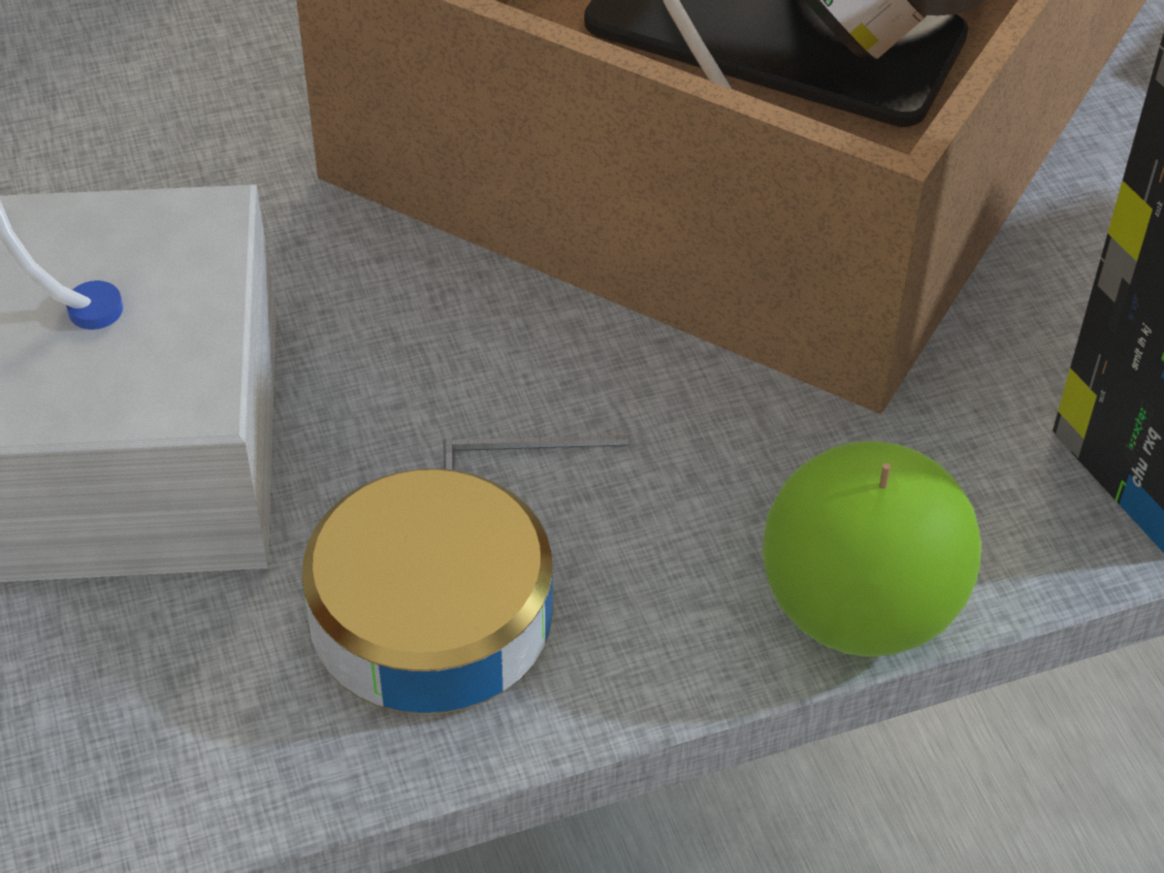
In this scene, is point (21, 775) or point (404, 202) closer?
point (21, 775)

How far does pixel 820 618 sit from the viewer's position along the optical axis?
0.687 metres

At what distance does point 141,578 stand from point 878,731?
1066mm

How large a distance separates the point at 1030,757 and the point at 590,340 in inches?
39.22

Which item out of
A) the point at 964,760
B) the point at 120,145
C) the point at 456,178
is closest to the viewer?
the point at 456,178

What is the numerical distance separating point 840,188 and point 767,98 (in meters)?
0.193

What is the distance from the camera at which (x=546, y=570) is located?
27.70 inches

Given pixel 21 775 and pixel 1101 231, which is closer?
pixel 21 775

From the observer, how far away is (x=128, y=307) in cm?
72.5

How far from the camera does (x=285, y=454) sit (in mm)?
778

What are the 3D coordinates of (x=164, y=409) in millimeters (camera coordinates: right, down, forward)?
(-139, -9, 695)

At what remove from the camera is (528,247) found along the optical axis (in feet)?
2.739

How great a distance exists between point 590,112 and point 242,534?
19.9cm

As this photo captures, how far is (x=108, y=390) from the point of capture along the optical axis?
0.700m

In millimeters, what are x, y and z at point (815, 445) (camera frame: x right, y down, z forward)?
(88, 3, 783)

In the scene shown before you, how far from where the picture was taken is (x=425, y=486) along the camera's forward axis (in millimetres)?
724

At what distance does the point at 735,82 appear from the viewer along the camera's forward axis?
2.995 feet

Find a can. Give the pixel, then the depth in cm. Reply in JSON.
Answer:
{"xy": [429, 590], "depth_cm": 69.5}
